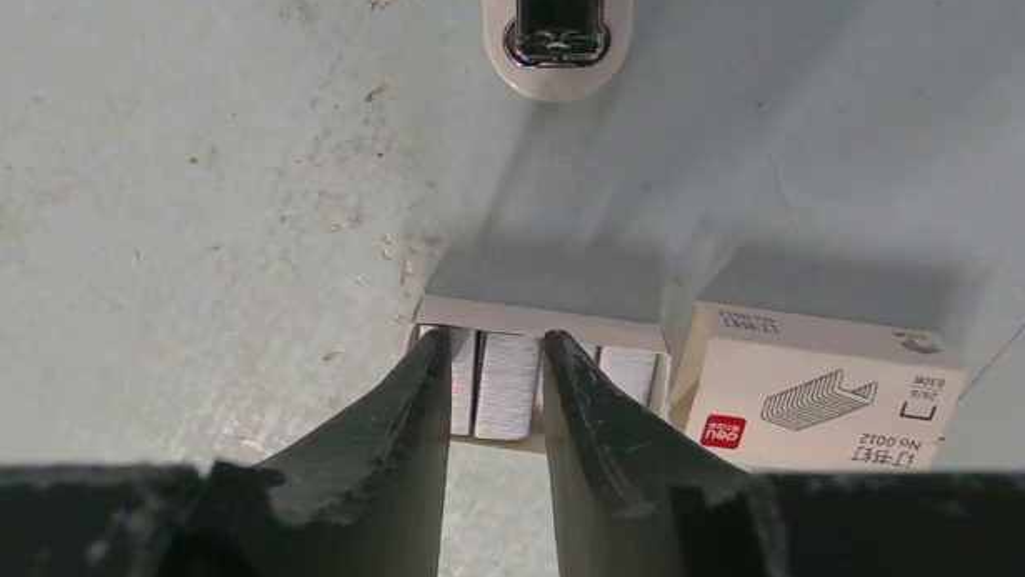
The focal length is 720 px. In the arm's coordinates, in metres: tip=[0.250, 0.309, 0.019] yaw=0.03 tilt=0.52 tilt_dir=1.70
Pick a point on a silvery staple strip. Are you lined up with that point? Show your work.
Silvery staple strip: pixel (509, 351)
Spot straight below the gripper: (494, 341)
Offset right in the image ≈ 0.003 m
Offset up in the image ≈ -0.002 m
Image right, in the arm's axes = (cos(yaw), sin(yaw)) = (cos(0.03), sin(0.03)) = (1.000, 0.030)
Image up, in the arm's axes = (-sin(yaw), cos(yaw)) = (-0.030, 1.000)
Move = offset right × image right + offset up × image up = 0.003 × (1.000, 0.030) + (-0.002) × (-0.030, 1.000) = (0.003, -0.002) m
Goal = tip + move = (0.250, 0.309) + (0.003, -0.002) = (0.253, 0.307) m
Distance to move = √(0.003² + (-0.002)²) = 0.004 m
Lined up (within 0.02 m)? 0.004 < 0.02, so yes
